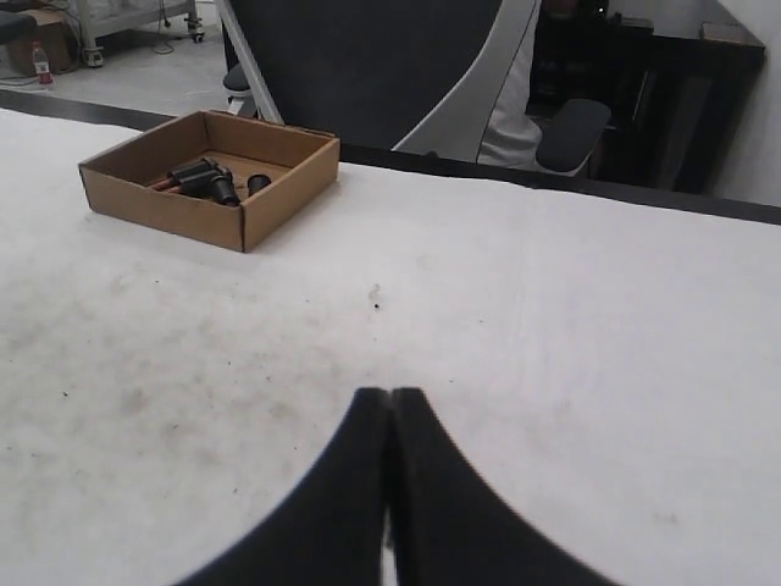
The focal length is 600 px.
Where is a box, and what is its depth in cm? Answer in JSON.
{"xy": [171, 209], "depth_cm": 45.4}
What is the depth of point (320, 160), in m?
0.52
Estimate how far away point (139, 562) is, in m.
0.25
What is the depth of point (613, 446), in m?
0.32
